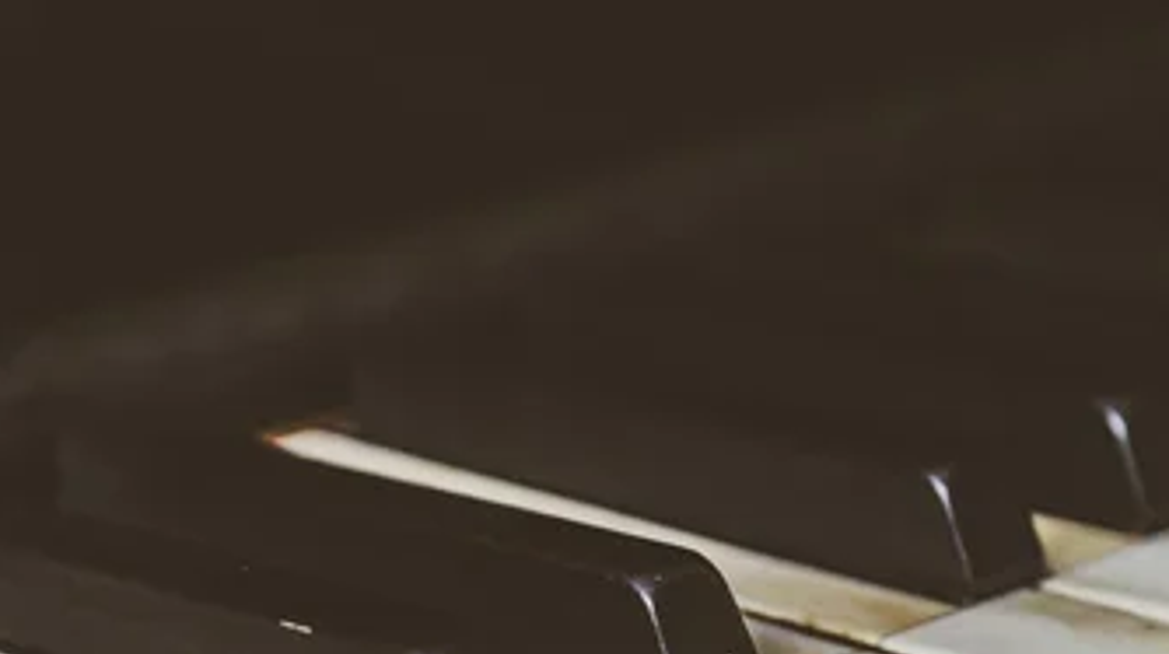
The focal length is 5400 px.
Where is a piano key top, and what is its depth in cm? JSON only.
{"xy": [432, 564], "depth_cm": 55.9}
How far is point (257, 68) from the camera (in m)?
0.61
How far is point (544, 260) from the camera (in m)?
0.65
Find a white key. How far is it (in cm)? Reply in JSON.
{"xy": [740, 564], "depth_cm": 58.3}
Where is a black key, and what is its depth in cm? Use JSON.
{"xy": [1013, 379], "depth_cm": 61.5}
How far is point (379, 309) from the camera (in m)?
0.63
